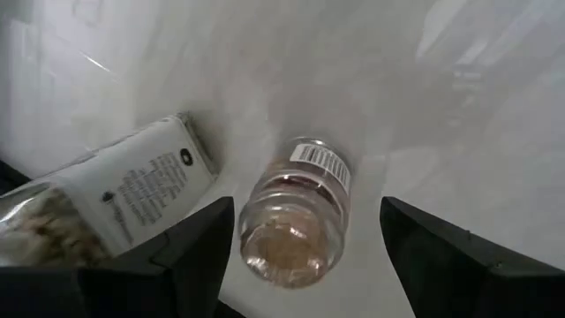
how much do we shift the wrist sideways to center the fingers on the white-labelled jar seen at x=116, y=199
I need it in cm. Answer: 7.1 left
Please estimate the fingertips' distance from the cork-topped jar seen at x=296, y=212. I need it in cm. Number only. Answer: 1.8
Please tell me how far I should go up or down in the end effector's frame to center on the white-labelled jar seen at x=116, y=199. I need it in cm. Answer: 0.8 up
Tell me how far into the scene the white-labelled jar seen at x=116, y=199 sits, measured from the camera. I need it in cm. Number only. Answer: 10.2
